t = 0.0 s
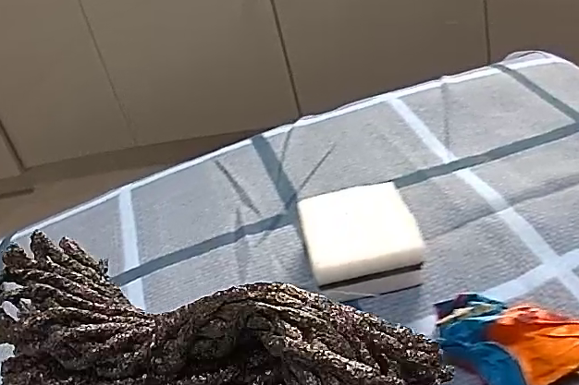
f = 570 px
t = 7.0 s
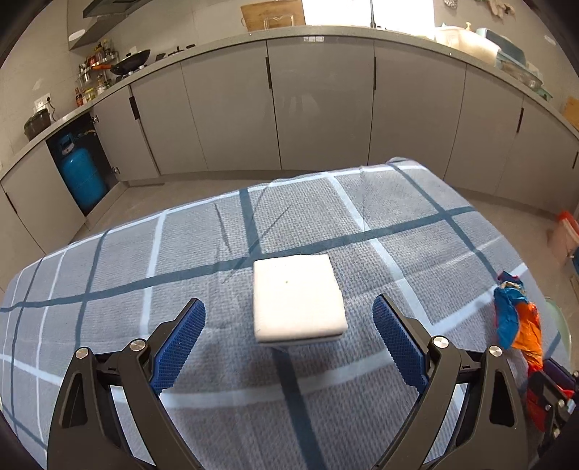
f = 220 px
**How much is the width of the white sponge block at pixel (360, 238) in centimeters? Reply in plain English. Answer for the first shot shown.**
It's about 6cm across.

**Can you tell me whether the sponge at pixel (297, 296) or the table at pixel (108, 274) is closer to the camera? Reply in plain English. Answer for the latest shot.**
The sponge is closest.

